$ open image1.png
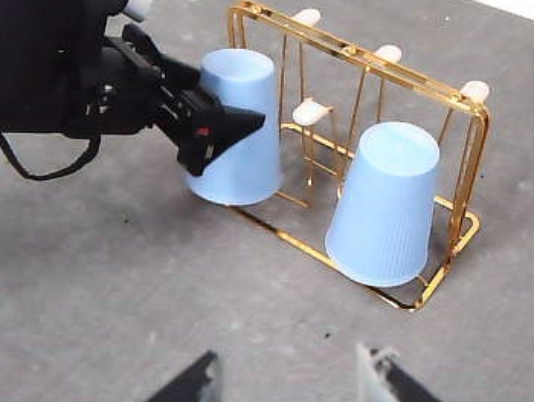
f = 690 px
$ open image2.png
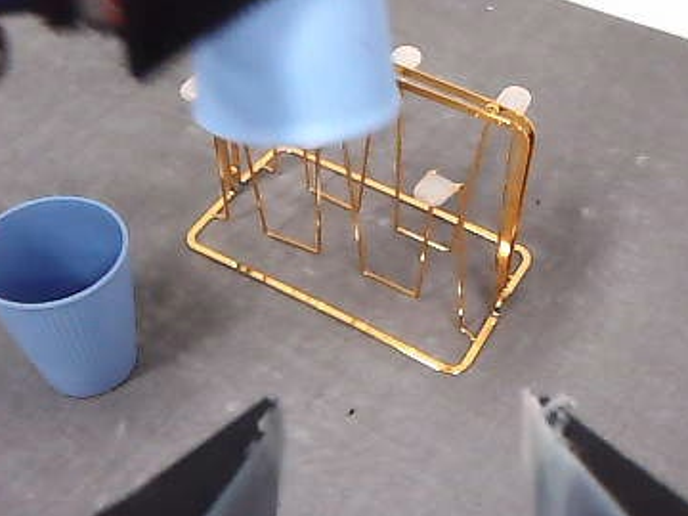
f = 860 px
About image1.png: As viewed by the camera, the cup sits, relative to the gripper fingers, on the right.
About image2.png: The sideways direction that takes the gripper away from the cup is right.
